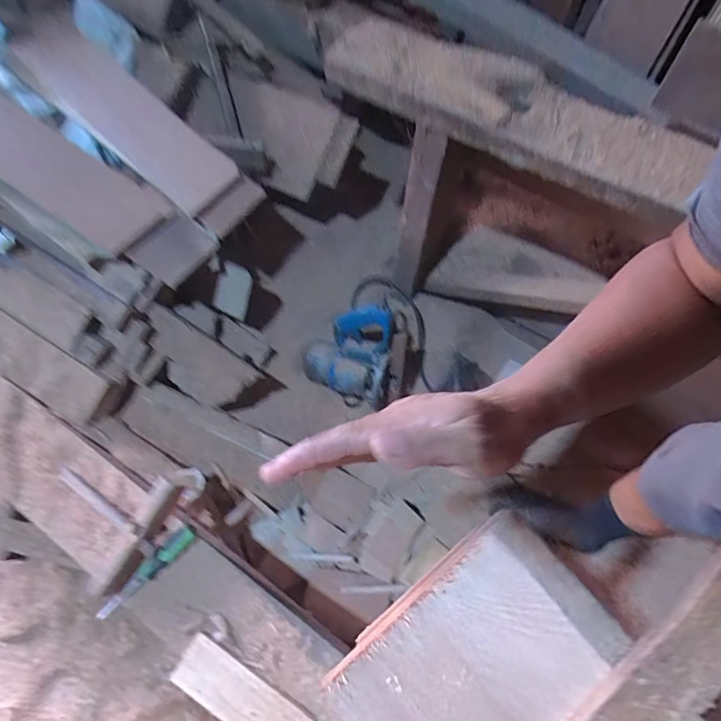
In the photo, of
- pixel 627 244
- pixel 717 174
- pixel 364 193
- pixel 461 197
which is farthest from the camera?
pixel 364 193

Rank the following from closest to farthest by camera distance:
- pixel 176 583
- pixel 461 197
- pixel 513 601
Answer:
pixel 513 601 < pixel 176 583 < pixel 461 197

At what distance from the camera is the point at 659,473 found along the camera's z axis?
0.675m

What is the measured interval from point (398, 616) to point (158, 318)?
2.661ft

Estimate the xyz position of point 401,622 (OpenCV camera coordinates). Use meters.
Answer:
(0.024, 0.155, 0.272)

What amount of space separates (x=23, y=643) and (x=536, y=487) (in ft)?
3.718

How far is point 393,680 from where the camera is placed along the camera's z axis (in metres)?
0.261

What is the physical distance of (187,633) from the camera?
71.5 centimetres

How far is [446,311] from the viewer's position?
113.5 cm

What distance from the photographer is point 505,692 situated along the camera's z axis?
10.20 inches

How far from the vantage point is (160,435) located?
0.938 m

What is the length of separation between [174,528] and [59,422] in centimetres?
29.5

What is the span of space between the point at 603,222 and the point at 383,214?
621 millimetres

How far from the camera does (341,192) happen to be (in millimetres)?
1207

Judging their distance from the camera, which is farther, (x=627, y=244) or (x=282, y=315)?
(x=282, y=315)

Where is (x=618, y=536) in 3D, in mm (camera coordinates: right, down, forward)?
(593, 403, 1054)

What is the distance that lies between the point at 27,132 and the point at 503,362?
114.4 centimetres

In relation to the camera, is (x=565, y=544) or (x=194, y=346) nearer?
(x=194, y=346)

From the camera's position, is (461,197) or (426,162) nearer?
(426,162)

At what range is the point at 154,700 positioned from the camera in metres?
0.911

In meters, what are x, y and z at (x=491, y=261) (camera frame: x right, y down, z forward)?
(0.270, -0.205, 0.950)

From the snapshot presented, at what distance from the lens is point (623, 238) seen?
88.6 cm

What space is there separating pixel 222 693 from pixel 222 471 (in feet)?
1.285
